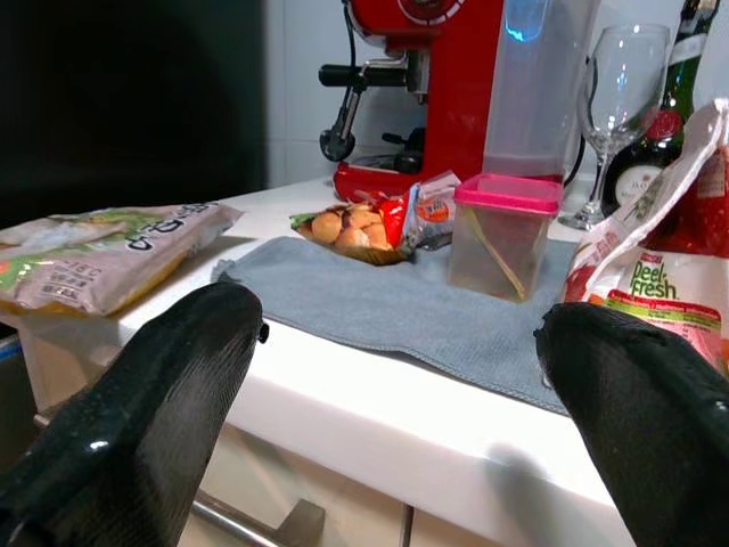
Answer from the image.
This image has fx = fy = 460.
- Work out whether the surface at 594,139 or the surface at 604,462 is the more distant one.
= surface at 594,139
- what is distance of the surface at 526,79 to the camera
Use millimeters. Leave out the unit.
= 447
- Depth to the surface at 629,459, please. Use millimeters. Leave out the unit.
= 75
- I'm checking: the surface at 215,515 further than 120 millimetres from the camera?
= yep
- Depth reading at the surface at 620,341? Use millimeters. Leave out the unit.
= 76
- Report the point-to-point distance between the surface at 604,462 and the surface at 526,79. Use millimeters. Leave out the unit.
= 441
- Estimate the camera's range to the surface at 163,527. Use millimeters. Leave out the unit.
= 66
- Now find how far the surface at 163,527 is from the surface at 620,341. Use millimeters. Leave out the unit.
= 77
